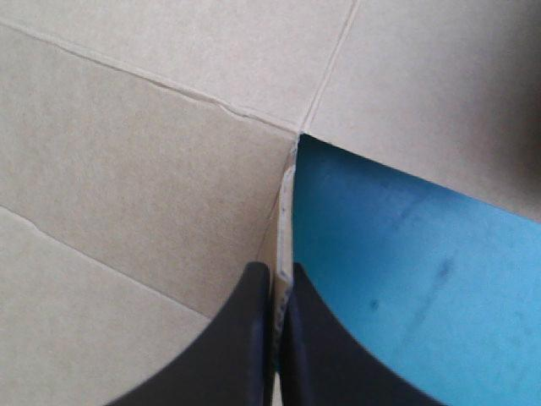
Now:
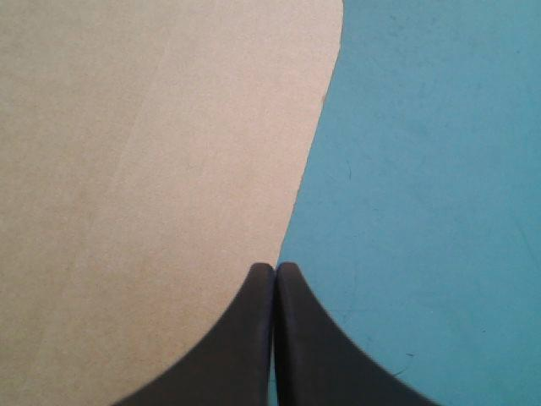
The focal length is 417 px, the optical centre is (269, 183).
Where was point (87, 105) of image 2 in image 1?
[137, 369]
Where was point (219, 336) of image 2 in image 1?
on the gripper
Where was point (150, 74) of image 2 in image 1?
hidden
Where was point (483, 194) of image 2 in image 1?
out of view
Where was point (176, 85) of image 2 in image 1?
hidden
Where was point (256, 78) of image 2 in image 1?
hidden
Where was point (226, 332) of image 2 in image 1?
on the gripper
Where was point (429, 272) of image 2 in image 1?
out of view
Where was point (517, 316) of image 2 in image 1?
out of view
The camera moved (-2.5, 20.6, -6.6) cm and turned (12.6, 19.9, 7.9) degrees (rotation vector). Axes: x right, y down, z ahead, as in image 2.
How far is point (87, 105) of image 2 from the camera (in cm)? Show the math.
Match in image 1: (137, 369)
Lens distortion: small
Corrected for the turn = (137, 369) rotated by (-12.6, -19.9, -7.9) degrees = (-43, 587)
Parallax in y = 587 - 105 = 482 px
Pixels from centre = 587 - 183 = 404 px
Depth = (focal length * move down - pixels from centre * move ahead) / parallax = (417 * 20.6 - 404 * (-6.6)) / 482 = (8590.2 - (-2666.4)) / 482 = 11256.6 / 482 = 23.4 cm
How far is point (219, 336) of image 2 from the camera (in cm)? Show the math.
Match in image 1: it moves with the camera, so can't triangulate
Depth: about 8.1 cm
